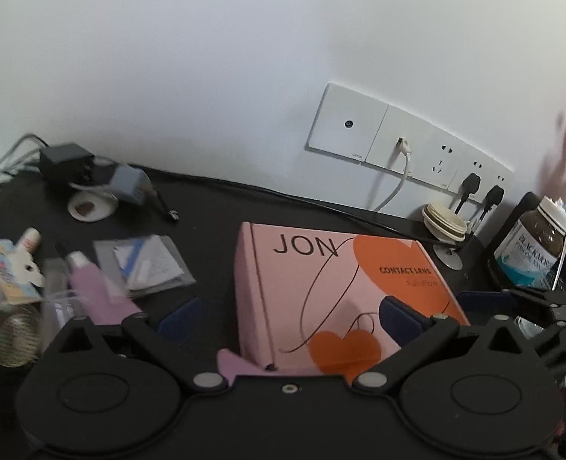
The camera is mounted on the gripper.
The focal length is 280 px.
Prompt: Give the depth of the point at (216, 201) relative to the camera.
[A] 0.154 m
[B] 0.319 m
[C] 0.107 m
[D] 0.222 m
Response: B

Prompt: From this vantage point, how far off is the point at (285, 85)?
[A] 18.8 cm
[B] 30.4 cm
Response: B

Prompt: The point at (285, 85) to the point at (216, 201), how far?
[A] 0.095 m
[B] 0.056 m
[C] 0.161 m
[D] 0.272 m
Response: C

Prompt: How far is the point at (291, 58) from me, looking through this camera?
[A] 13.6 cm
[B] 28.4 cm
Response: B

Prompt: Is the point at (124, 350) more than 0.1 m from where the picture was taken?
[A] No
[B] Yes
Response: A

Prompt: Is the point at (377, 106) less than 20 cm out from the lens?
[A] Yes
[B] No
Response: B

